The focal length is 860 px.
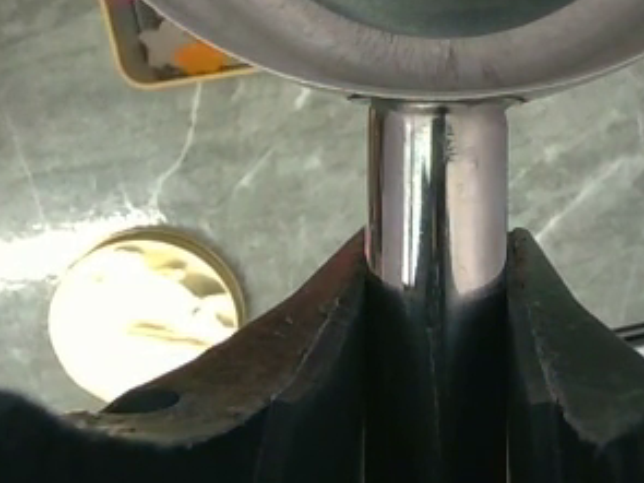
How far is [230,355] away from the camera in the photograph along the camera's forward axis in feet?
0.312

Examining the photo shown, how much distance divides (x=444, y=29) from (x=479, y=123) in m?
0.014

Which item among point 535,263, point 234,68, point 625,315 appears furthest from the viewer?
point 625,315

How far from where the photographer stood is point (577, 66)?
107mm

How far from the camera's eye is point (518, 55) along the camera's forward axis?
10.7 cm

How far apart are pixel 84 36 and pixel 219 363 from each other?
0.324 m

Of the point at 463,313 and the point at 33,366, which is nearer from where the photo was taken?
the point at 463,313

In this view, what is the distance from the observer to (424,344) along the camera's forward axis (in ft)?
0.364

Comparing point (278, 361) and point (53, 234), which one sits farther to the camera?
point (53, 234)

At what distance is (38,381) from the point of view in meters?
0.436

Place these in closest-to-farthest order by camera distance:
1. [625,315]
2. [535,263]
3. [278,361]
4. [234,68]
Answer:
[278,361] < [535,263] < [234,68] < [625,315]

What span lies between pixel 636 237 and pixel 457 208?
1.086ft

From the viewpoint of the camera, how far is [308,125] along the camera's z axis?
15.60 inches

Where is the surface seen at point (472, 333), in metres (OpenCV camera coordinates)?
(0.019, 0.012, 0.110)

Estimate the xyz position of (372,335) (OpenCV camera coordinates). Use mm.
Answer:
(7, 12, 118)

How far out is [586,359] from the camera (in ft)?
0.284

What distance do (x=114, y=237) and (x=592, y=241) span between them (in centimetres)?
22.5

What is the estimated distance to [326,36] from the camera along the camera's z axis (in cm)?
11.0

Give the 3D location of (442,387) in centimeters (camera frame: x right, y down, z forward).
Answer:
(1.5, 1.8, 11.1)

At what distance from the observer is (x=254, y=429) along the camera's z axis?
0.230 feet

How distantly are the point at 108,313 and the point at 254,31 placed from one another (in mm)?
323

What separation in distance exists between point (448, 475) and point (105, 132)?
317 mm

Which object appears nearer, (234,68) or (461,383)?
(461,383)
